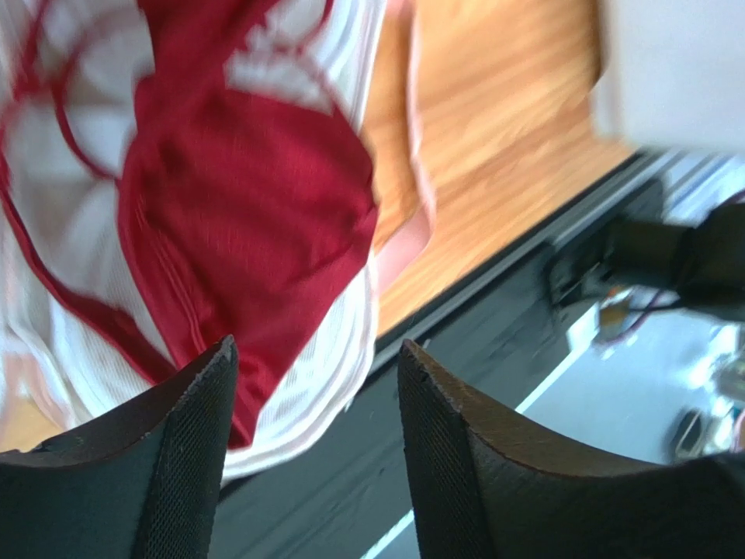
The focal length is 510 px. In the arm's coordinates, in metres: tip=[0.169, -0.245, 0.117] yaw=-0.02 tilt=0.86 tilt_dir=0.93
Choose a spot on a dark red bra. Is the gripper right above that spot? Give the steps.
Dark red bra: pixel (247, 216)
Spot straight below the gripper: (210, 293)
Error right in the picture ~ 0.018 m
Error up in the picture ~ 0.032 m
Picture right, in the arm's axes = (cos(yaw), sin(yaw)) = (cos(-0.02), sin(-0.02)) = (1.000, -0.020)
Picture up, in the arm's axes = (-sin(yaw), cos(yaw)) = (0.020, 1.000)
Move = error right * picture right + error up * picture up = 0.018 * (1.000, -0.020) + 0.032 * (0.020, 1.000) = (0.019, 0.032) m
Target = tip + move = (0.169, -0.245) + (0.019, 0.032) = (0.188, -0.213) m
Distance to move = sqrt(0.019**2 + 0.032**2) = 0.037 m
Lined up (within 0.02 m)? 0.037 >= 0.02, so no
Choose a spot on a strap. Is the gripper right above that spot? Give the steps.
Strap: pixel (407, 243)
Spot straight below the gripper: (210, 293)
Error right in the picture ~ 0.146 m
Error up in the picture ~ 0.009 m
Picture right, in the arm's axes = (cos(yaw), sin(yaw)) = (cos(-0.02), sin(-0.02)) = (1.000, -0.020)
Picture up, in the arm's axes = (-sin(yaw), cos(yaw)) = (0.020, 1.000)
Move = error right * picture right + error up * picture up = 0.146 * (1.000, -0.020) + 0.009 * (0.020, 1.000) = (0.146, 0.006) m
Target = tip + move = (0.169, -0.245) + (0.146, 0.006) = (0.315, -0.239) m
Distance to move = sqrt(0.146**2 + 0.006**2) = 0.146 m
Lined up (within 0.02 m)? 0.146 >= 0.02, so no
